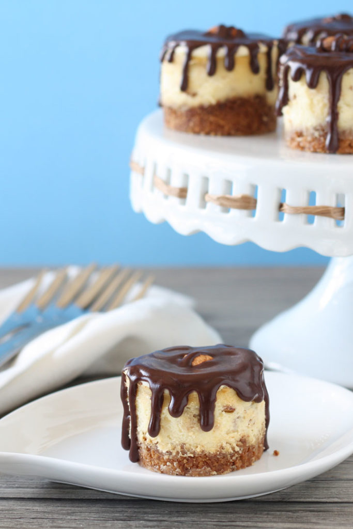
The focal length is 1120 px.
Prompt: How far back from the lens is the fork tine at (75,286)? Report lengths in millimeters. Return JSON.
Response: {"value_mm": 645}

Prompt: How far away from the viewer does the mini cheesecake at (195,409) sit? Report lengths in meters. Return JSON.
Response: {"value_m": 0.415}

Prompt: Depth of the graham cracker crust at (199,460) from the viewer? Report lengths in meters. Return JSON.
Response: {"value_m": 0.418}

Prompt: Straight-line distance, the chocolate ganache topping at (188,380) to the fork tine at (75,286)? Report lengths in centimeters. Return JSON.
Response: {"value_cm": 24.3}

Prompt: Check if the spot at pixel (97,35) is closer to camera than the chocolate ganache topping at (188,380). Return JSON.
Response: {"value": false}

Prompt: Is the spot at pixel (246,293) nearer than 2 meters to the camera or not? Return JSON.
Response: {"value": true}

